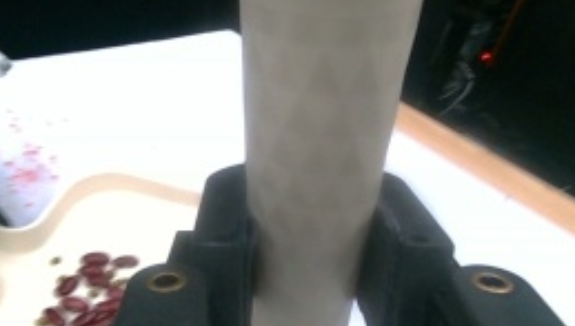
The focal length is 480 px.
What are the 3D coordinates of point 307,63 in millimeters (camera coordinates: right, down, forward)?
(3, -13, 66)

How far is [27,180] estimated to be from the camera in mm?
322

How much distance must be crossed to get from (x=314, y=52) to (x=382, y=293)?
1.63 inches

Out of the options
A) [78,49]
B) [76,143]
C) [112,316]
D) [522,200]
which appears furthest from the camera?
[78,49]

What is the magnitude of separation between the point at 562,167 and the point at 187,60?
156.5 centimetres

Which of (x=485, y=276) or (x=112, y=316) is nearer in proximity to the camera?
(x=485, y=276)

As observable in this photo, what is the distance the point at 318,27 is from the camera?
6.4 cm

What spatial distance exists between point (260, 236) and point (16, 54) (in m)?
1.158

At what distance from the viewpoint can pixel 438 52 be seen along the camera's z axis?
5.524 feet

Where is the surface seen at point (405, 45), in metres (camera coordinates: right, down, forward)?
(0.017, -0.017, 0.071)

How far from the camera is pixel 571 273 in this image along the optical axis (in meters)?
0.359

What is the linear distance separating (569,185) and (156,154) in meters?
1.669

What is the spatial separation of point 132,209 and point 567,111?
1697mm

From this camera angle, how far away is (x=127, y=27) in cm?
122.3

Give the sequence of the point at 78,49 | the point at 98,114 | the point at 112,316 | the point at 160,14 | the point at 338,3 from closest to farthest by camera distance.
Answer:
1. the point at 338,3
2. the point at 112,316
3. the point at 98,114
4. the point at 78,49
5. the point at 160,14

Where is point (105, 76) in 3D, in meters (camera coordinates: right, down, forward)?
(-0.178, -0.084, 0.467)

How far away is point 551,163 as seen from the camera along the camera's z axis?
67.92 inches

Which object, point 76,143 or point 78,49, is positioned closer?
point 76,143

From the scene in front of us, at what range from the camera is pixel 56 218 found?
288 millimetres

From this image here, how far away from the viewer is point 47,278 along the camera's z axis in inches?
10.23

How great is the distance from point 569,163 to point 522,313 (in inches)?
72.55

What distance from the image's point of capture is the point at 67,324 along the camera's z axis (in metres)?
0.240

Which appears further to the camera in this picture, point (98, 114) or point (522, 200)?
point (522, 200)
